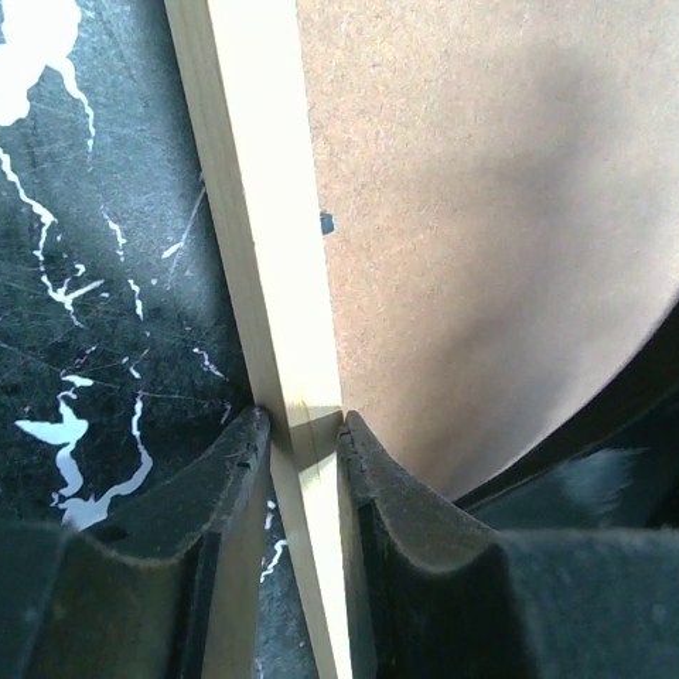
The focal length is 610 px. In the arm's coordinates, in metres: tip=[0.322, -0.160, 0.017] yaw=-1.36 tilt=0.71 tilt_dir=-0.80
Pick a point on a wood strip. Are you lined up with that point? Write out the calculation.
Wood strip: pixel (238, 50)
Where the gripper would land if lowered straight down: (299, 418)
Gap right in the image ~ -0.014 m
Gap up in the image ~ 0.083 m
Image right, in the arm's axes = (cos(yaw), sin(yaw)) = (cos(-1.36), sin(-1.36)) = (0.209, -0.978)
Image up, in the arm's axes = (-sin(yaw), cos(yaw)) = (0.978, 0.209)
Move = gap right * image right + gap up * image up = -0.014 * (0.209, -0.978) + 0.083 * (0.978, 0.209) = (0.078, 0.031) m
Target = tip + move = (0.322, -0.160) + (0.078, 0.031) = (0.400, -0.129) m
Length of the move = sqrt(0.078**2 + 0.031**2) = 0.084 m
Lined up (within 0.02 m)? 0.084 >= 0.02, so no
